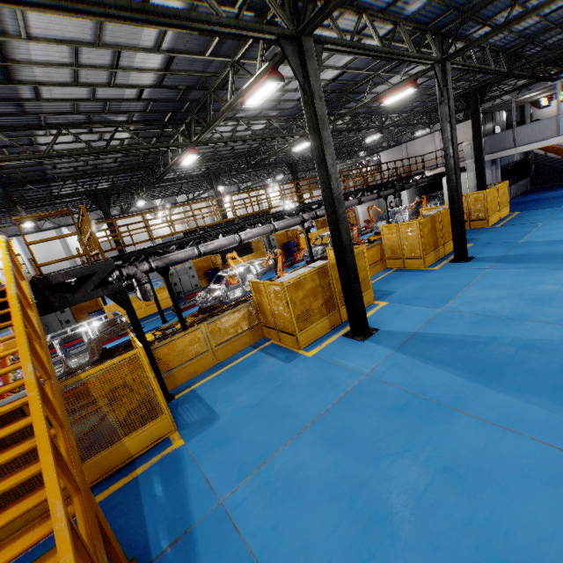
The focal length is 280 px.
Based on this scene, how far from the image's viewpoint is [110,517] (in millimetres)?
4914

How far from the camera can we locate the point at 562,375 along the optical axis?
5348mm

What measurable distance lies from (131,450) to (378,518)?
5.14 metres

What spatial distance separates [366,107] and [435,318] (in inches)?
636

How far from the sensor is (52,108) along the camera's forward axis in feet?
29.8

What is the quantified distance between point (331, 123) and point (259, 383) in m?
14.5

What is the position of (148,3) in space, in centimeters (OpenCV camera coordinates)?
(-234, -488, 493)

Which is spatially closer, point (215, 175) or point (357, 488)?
point (357, 488)

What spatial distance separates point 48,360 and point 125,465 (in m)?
3.01

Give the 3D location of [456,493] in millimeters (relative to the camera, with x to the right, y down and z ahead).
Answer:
(2423, 2936, 3906)

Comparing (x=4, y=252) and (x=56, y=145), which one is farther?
(x=56, y=145)

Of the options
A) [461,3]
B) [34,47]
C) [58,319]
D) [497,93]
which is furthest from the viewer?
[497,93]

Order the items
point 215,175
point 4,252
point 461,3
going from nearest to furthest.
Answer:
1. point 4,252
2. point 461,3
3. point 215,175

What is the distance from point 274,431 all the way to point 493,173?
26.8m

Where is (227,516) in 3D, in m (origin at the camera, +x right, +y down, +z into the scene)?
(-0.85, 3.68, 4.41)

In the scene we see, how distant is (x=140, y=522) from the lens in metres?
4.69

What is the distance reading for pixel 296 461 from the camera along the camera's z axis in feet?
16.5

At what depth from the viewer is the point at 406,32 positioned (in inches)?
404

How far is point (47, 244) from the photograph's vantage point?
27.6 meters

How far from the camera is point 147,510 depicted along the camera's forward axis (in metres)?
4.86

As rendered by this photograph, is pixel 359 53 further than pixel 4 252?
Yes

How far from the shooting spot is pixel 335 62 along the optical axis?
36.7 feet

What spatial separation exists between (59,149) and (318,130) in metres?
12.1
